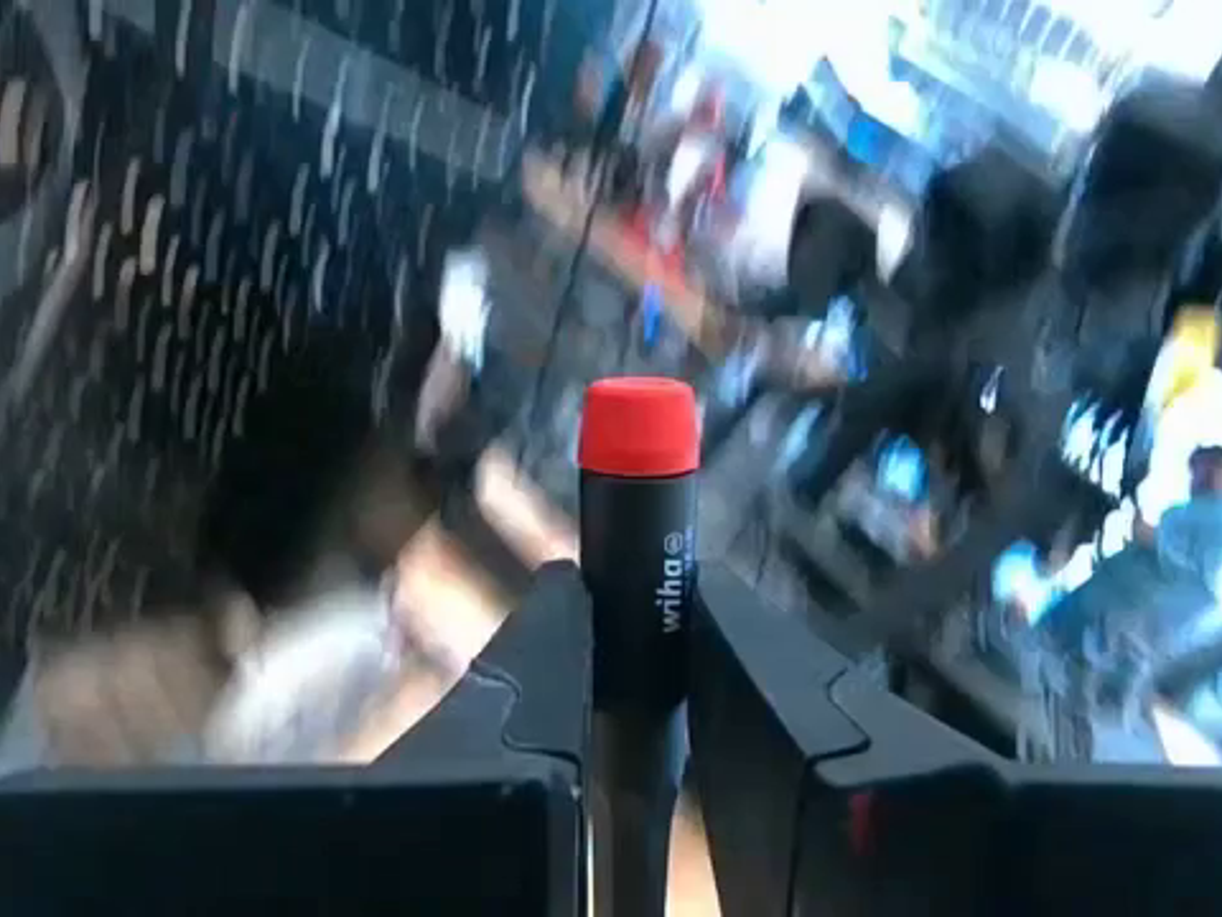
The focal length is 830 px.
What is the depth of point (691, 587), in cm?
9.8
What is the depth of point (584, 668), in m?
0.076
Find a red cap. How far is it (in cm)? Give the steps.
Location: (640, 421)
Opposite edges: (581, 426), (696, 426)
Size in pixels = 696 - 581 = 115 px
Actual size ≈ 1.3 cm
Distance = focal length · actual size / size in pixels = 830 · 1.3 / 115 = 9.4 cm
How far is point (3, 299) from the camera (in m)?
0.251
